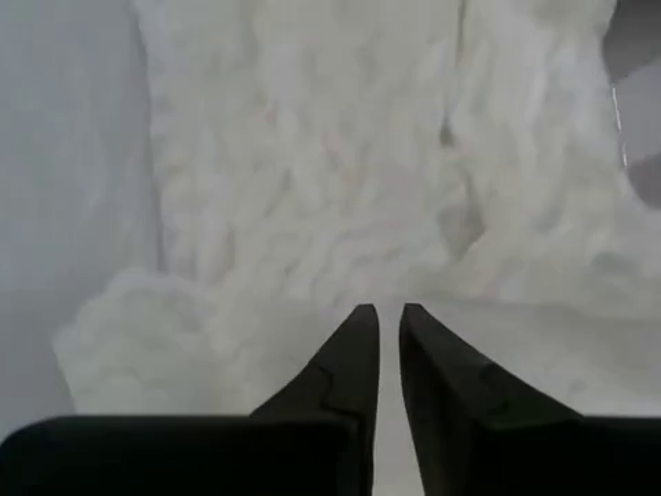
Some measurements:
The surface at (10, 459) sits 3.5 centimeters from the camera.
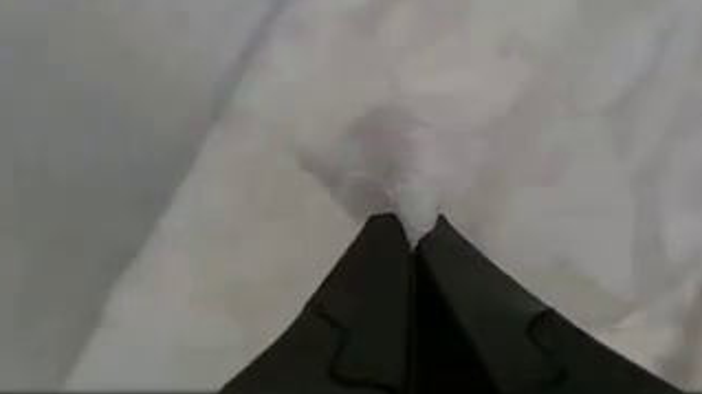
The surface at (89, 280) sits 17.1 centimeters from the camera.
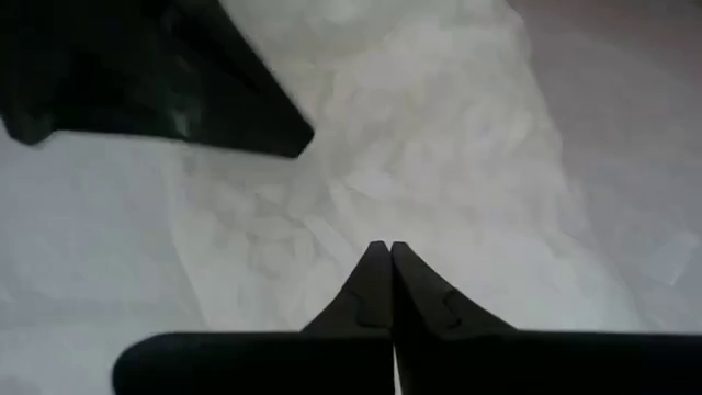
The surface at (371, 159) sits 24.9 centimeters from the camera.
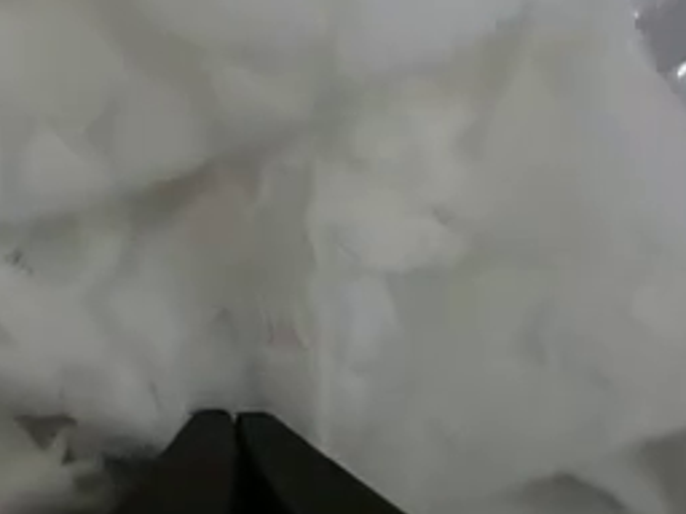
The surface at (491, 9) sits 16.2 centimeters from the camera.
